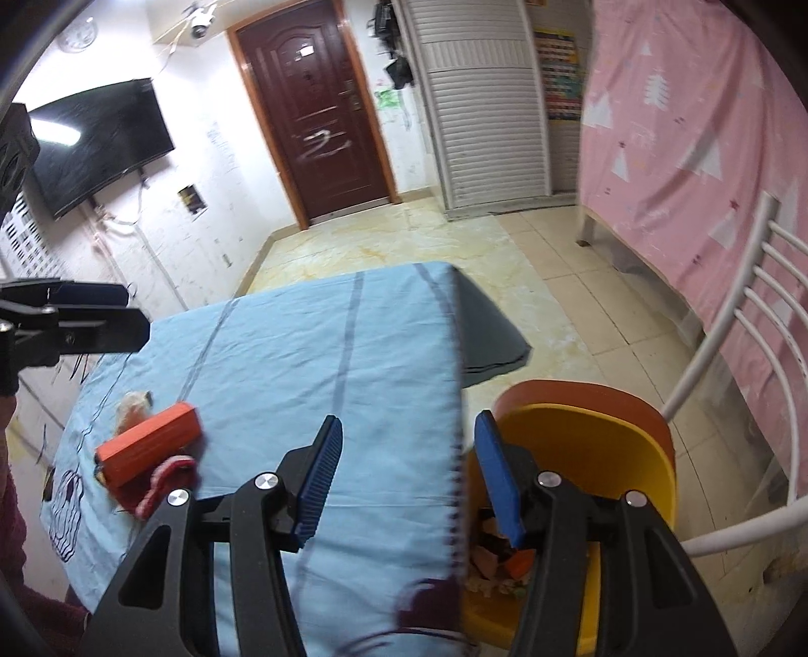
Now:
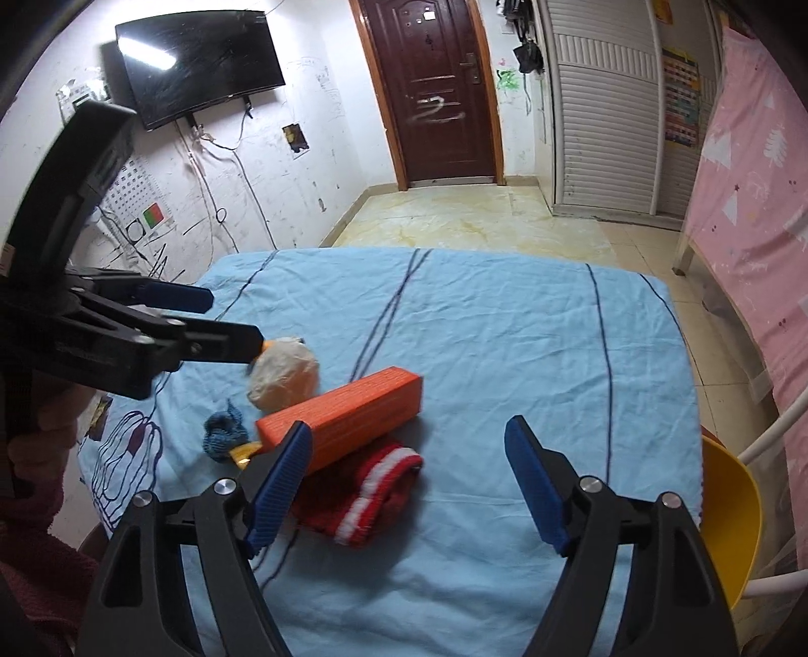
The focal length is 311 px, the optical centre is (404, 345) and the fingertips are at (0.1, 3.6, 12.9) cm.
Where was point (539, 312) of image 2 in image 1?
[299, 330]
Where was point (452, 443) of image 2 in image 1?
[218, 449]
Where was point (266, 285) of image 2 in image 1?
[139, 355]
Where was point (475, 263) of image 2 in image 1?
[266, 301]
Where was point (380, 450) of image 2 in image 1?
[163, 460]
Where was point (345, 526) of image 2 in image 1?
[139, 508]
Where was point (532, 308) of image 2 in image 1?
[294, 328]
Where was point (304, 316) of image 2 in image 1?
[156, 374]
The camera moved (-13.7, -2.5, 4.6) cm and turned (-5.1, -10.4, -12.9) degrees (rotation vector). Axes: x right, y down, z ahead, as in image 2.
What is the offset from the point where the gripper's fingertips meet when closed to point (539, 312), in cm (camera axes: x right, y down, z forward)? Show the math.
Same point in image 1: (299, 330)
Lens distortion: too large to triangulate
Estimated depth ≈ 21.6 cm
Right of the camera ≈ 10.0 cm
Down from the camera ≈ -2.5 cm
Offset = (right, down, depth) - fingertips = (10.0, -2.5, 21.6) - (0.1, 3.6, 12.9) = (9.9, -6.1, 8.7) cm
If I closed now, would that point be between the fingertips? no
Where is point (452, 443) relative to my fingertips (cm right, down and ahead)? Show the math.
Same point in image 1: (218, 449)
Lens distortion: too large to triangulate
Estimated depth ≈ 16.6 cm
Right of the camera ≈ 2.7 cm
Down from the camera ≈ 5.5 cm
Offset = (right, down, depth) - fingertips = (2.7, 5.5, 16.6) - (0.1, 3.6, 12.9) = (2.6, 1.9, 3.7) cm
If I closed now, would that point be between the fingertips? no
